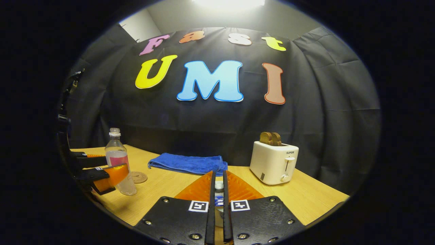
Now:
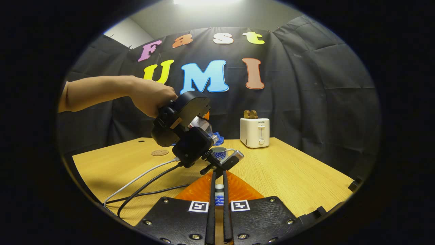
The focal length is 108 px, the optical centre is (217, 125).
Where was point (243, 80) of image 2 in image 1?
[261, 91]
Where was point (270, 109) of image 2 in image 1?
[289, 130]
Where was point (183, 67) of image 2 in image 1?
[186, 64]
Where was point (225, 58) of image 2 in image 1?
[241, 60]
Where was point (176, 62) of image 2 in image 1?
[180, 58]
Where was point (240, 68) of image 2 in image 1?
[259, 75]
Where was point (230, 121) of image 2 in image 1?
[239, 143]
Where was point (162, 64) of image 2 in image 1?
[163, 59]
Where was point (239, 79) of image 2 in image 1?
[256, 88]
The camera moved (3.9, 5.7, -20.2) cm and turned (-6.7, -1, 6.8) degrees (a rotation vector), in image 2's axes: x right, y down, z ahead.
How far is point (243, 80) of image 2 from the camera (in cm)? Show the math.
In image 1: (261, 91)
Lens distortion: too large to triangulate
Estimated depth ≈ 71.1 cm
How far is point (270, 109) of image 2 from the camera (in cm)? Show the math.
In image 1: (289, 130)
Lens distortion: too large to triangulate
Estimated depth ≈ 72.9 cm
